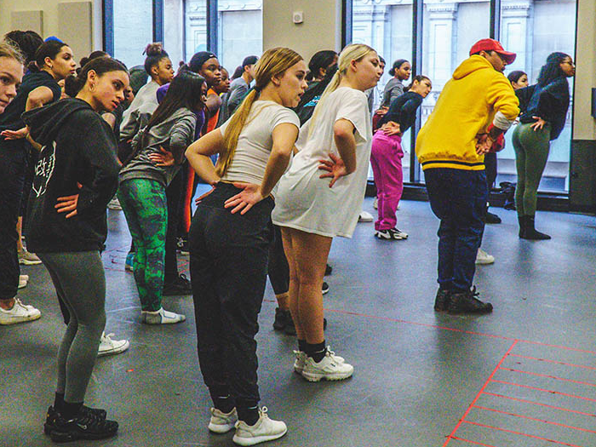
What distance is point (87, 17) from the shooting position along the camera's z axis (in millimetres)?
11308

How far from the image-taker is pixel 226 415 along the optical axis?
10.1ft

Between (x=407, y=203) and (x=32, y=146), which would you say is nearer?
(x=32, y=146)

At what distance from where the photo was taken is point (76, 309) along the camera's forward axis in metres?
2.82

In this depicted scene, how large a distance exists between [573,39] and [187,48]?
5412 mm

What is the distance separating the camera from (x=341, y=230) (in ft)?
11.1

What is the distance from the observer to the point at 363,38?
9936 millimetres

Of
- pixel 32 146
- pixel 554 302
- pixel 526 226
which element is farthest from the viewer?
pixel 526 226

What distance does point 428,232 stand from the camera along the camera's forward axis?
24.1 ft

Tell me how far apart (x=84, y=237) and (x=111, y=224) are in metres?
5.00

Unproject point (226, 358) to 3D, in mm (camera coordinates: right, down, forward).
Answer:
(-269, 500, 2885)

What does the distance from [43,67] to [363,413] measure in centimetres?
252

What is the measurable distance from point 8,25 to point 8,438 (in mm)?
10495

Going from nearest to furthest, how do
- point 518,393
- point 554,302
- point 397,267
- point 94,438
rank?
1. point 94,438
2. point 518,393
3. point 554,302
4. point 397,267

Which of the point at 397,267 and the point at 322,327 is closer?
the point at 322,327

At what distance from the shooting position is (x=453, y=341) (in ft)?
13.9

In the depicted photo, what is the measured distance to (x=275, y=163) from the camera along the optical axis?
2792mm

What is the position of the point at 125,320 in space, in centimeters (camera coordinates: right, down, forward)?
(-101, 57, 451)

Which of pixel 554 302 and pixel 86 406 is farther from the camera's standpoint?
pixel 554 302

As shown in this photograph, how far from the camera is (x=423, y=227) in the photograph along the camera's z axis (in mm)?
7602

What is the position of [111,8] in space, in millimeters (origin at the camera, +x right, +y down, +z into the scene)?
(-2870, -3294, 11597)

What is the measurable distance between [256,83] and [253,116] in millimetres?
147

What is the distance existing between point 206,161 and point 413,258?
11.4ft
